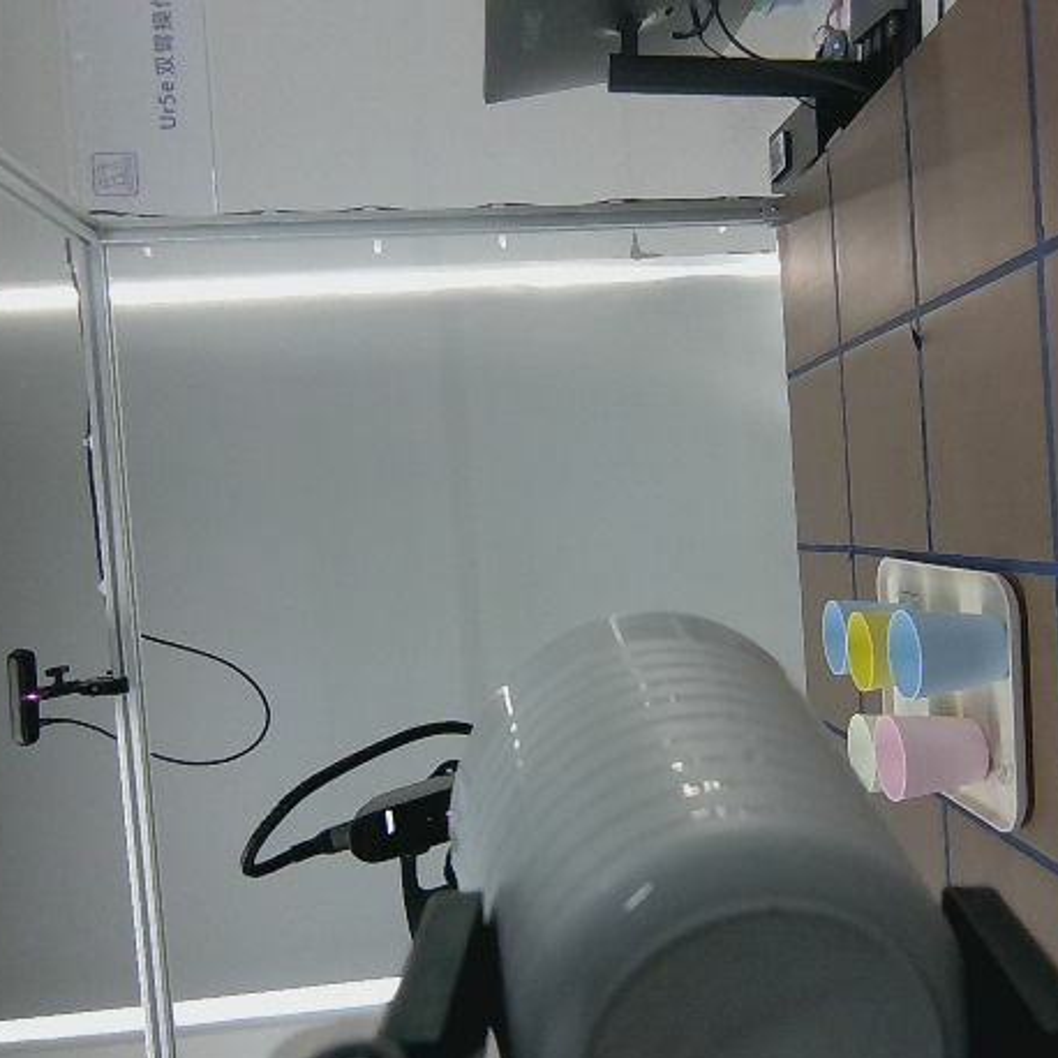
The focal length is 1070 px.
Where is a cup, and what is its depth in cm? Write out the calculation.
Pixel: (941, 652)
Edge pixels: (888, 654), (1008, 654)
Size in pixels = 1008 - 888 = 120 px
Physical size: about 10.2 cm
Depth = focal length * physical size / size in pixels = 1070 * 10.2 / 120 = 91.0 cm
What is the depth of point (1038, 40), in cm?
78.5
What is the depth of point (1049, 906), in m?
0.861
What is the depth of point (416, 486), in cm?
242.7
